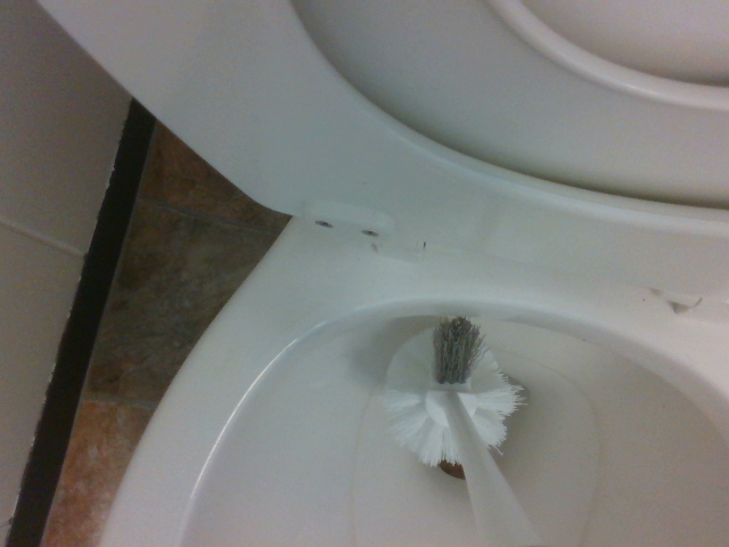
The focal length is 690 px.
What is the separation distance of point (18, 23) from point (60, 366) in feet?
1.018

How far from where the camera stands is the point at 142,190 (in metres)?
0.705

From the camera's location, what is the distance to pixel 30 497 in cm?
65.1

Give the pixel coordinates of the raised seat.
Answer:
(457,101)

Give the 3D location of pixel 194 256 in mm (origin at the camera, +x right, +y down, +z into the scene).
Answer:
(-173, -10, 701)

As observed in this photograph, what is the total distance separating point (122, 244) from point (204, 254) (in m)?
0.082

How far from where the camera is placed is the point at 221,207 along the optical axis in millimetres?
703

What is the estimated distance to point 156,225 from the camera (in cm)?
70.2

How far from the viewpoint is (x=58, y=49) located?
22.95 inches

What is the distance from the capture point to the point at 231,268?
0.700 m

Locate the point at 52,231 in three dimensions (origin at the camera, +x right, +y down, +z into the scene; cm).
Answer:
(-27.6, -3.1, 61.6)

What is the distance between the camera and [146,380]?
0.690 metres

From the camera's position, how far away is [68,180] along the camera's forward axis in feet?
2.061

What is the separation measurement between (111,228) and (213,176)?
11.3 centimetres

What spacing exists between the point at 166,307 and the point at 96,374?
94 mm
